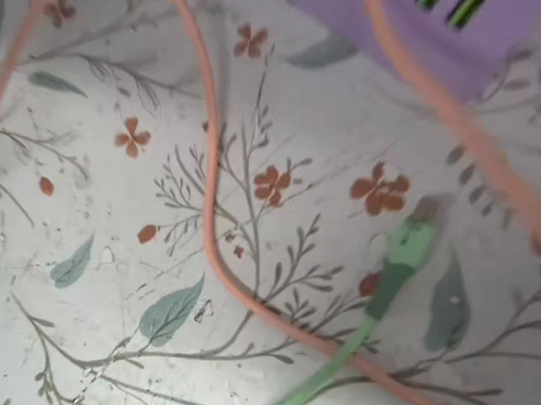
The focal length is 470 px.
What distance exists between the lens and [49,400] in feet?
0.570

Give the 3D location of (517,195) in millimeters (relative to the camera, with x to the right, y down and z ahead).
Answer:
(73, 0, 164)

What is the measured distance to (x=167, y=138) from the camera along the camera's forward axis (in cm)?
18.2

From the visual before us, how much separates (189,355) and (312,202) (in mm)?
68

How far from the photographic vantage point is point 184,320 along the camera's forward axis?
0.563ft

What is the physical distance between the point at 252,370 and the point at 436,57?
0.350ft

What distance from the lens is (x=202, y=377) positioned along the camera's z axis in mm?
168

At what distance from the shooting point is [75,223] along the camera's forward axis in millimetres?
183

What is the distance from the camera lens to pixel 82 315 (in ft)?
0.580

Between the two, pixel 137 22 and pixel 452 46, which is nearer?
pixel 452 46

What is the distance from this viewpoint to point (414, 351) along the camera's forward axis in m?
0.161

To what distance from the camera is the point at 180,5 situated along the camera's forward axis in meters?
0.188

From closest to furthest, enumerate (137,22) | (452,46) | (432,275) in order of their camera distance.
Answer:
(452,46)
(432,275)
(137,22)

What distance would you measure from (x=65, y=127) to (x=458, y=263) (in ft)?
0.504

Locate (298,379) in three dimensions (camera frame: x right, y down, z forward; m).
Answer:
(0.009, 0.058, 0.164)

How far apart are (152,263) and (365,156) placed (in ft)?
0.275

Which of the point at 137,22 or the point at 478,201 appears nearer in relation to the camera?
the point at 478,201

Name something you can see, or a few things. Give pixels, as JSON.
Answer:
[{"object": "green cable", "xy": [403, 254]}]
